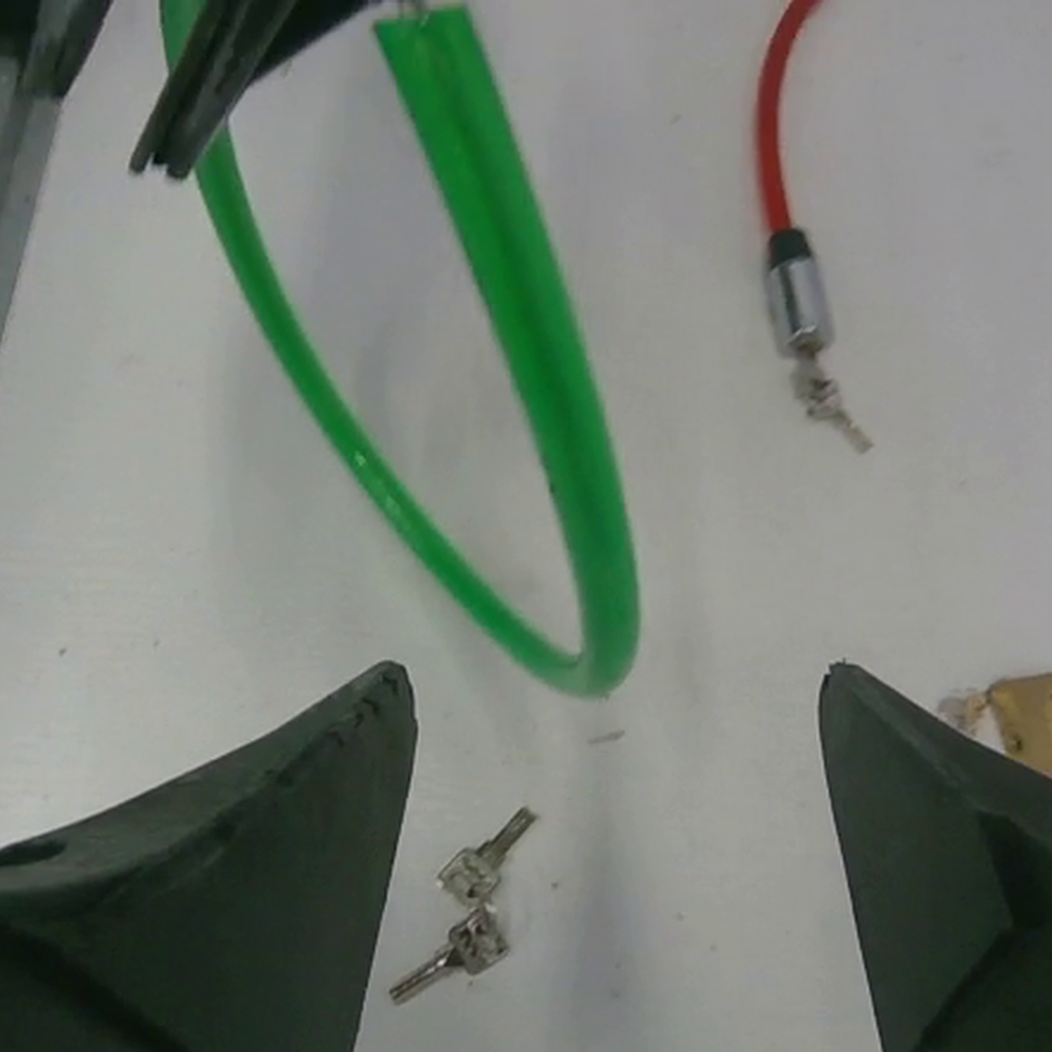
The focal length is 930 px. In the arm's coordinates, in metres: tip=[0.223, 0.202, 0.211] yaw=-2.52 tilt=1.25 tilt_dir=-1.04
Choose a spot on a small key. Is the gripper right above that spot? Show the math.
Small key: pixel (473, 948)
Going straight down, the gripper lands at: (481, 813)
Gap right in the picture ≈ 0.000 m
Gap up in the picture ≈ -0.045 m
Picture right, in the arm's axes = (cos(yaw), sin(yaw)) = (cos(-2.52), sin(-2.52)) = (-0.813, -0.582)
Picture up, in the arm's axes = (-sin(yaw), cos(yaw)) = (0.582, -0.813)
Move = gap right · picture right + gap up · picture up = 0.000 · (-0.813, -0.582) + (-0.045) · (0.582, -0.813) = (-0.026, 0.037) m
Goal = tip + move = (0.223, 0.202) + (-0.026, 0.037) = (0.197, 0.239) m
Distance to move = √((-0.026)² + 0.037²) = 0.045 m
Lined up (within 0.02 m)? 0.045 ≥ 0.02, so no
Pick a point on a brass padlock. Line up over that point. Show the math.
Brass padlock: pixel (1048, 723)
Going straight down, the gripper lands at: (481, 813)
Gap right in the picture ≈ 0.236 m
Gap up in the picture ≈ 0.041 m
Picture right, in the arm's axes = (cos(yaw), sin(yaw)) = (cos(-2.52), sin(-2.52)) = (-0.813, -0.582)
Picture up, in the arm's axes = (-sin(yaw), cos(yaw)) = (0.582, -0.813)
Move = gap right · picture right + gap up · picture up = 0.236 · (-0.813, -0.582) + 0.041 · (0.582, -0.813) = (-0.168, -0.171) m
Goal = tip + move = (0.223, 0.202) + (-0.168, -0.171) = (0.055, 0.031) m
Distance to move = √((-0.168)² + (-0.171)²) = 0.240 m
Lined up before the move (within 0.02 m)? 0.240 ≥ 0.02, so no
